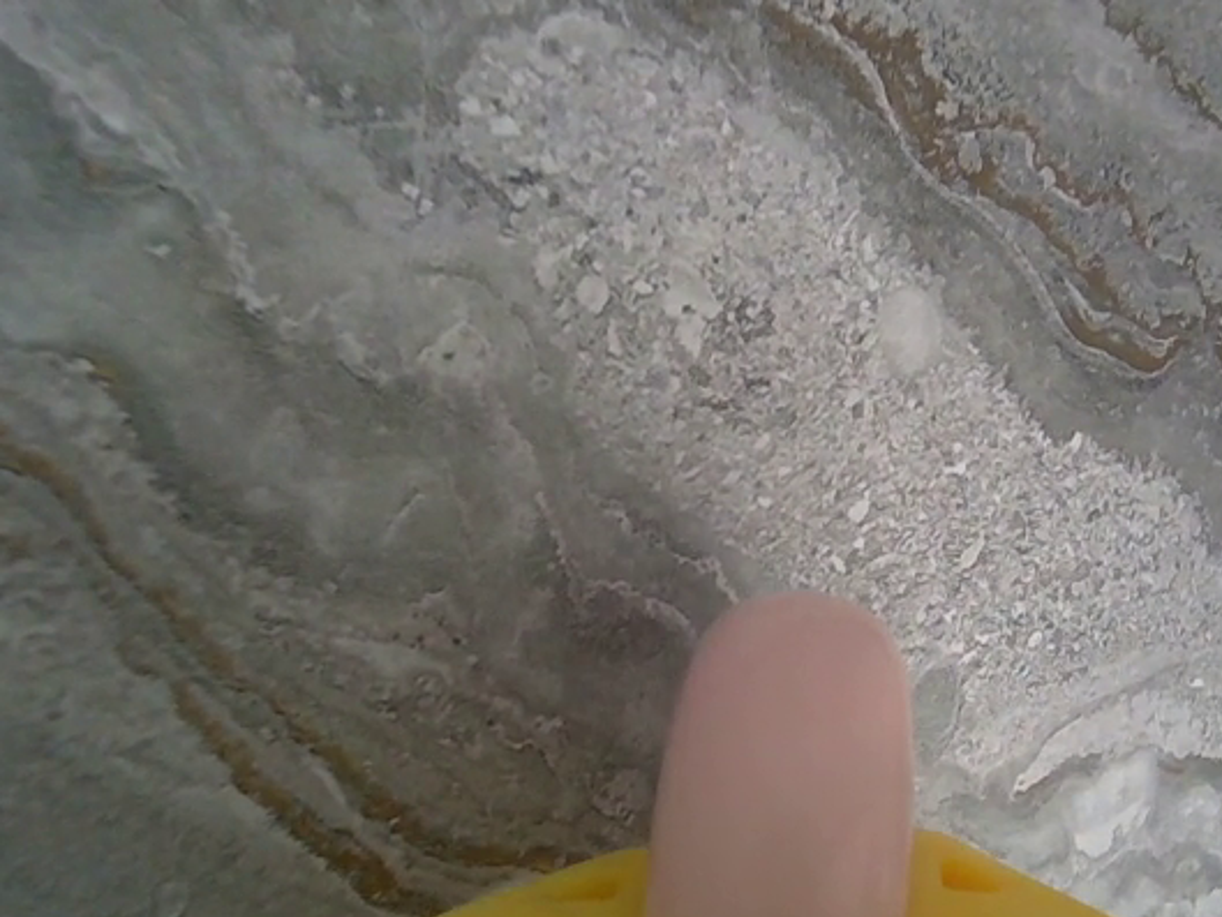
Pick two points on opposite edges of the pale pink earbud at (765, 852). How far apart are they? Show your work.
True size ≈ 1.9 cm
Edges: (653, 845), (909, 863)
Size in pixels = √((909 - 653)² + (863 - 845)²) = 257 px
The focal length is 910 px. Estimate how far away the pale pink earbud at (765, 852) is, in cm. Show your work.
Distance = focal length · true size / size in pixels = 910 · 1.9 / 257 = 6.7 cm
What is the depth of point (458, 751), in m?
0.099
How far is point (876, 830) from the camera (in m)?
0.064
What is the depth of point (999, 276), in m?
0.140
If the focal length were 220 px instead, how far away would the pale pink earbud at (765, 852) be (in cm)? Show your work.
Distance = focal length · true size / size in pixels = 220 · 1.9 / 257 = 1.6 cm
